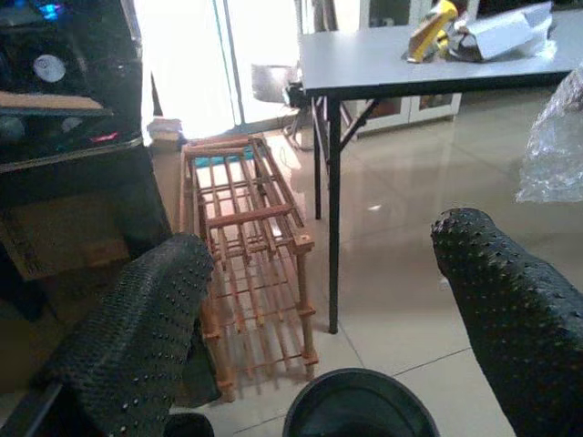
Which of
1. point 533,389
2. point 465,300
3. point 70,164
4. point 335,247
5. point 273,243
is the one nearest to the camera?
point 533,389

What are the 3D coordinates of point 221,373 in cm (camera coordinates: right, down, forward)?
(-16.6, 34.2, 83.2)

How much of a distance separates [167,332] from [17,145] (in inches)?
23.15

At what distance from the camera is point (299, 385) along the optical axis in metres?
0.912

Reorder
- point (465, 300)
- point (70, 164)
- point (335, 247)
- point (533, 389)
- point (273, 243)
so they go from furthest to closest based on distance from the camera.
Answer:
point (335, 247) > point (273, 243) > point (70, 164) > point (465, 300) > point (533, 389)

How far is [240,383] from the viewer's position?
3.028 feet

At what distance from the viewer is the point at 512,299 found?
6.8 cm

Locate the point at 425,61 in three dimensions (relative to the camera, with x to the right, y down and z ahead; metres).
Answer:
(0.262, -0.323, 0.738)

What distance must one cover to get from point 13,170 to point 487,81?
74.0 centimetres

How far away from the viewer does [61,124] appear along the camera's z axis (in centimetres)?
57.4

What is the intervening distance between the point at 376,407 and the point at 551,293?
72.6cm

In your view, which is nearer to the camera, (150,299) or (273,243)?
(150,299)

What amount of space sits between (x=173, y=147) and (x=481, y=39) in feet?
2.828

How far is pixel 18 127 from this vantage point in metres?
0.499

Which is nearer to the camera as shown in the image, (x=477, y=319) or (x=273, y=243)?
(x=477, y=319)

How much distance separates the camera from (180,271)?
0.081m

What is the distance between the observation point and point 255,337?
1.028 metres

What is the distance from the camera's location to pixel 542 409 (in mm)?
61

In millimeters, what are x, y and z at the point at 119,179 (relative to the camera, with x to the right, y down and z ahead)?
(-263, -63, 550)

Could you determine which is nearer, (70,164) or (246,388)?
(70,164)

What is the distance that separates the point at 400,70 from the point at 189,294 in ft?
2.345

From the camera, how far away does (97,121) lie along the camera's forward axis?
60.4 cm

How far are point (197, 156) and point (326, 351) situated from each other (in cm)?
62.3
